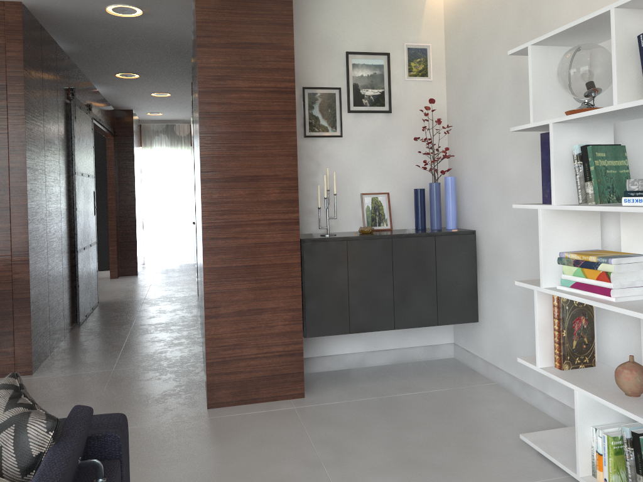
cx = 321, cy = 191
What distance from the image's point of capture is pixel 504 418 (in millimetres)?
2841

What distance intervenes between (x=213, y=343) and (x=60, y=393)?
3.67ft

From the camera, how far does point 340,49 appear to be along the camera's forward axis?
12.2 feet

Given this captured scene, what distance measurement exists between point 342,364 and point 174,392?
1.09 meters

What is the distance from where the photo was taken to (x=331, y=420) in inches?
113

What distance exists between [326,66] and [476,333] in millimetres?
2010

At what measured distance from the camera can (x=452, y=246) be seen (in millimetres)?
3472

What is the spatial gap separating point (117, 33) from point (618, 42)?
3881 millimetres

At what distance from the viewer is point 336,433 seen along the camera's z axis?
272 centimetres

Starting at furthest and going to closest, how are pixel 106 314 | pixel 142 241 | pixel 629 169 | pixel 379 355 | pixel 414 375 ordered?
pixel 142 241, pixel 106 314, pixel 379 355, pixel 414 375, pixel 629 169

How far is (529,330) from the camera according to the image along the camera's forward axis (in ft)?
9.90

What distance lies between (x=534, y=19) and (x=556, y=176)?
3.41ft

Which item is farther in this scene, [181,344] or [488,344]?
[181,344]

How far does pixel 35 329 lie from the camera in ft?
12.7

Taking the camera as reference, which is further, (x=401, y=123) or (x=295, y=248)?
(x=401, y=123)

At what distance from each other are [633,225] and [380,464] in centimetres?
146

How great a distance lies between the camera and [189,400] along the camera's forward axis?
3226 mm

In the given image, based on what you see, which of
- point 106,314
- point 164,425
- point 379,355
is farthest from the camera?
point 106,314

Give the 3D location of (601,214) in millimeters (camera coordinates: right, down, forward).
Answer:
(1245, 101, 2463)

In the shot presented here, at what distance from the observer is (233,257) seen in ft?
10.2

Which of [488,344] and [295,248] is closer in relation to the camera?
[295,248]

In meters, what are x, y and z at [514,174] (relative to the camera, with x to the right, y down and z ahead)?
(1.08, -0.09, 3.11)

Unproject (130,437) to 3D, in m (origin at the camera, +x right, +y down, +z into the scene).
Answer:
(-0.94, 1.22, 2.74)
